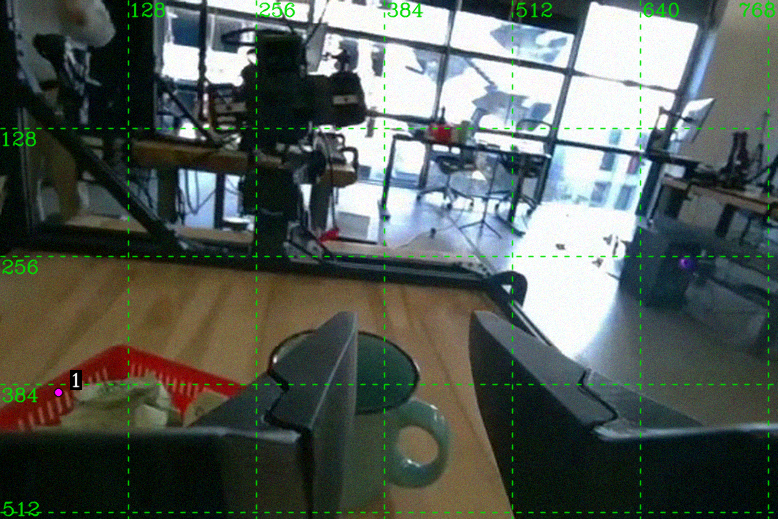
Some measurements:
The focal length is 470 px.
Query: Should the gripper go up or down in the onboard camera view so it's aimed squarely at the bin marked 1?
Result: Down
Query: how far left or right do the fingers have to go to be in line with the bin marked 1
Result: 243 mm to the left
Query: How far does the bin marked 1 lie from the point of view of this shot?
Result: 337 mm
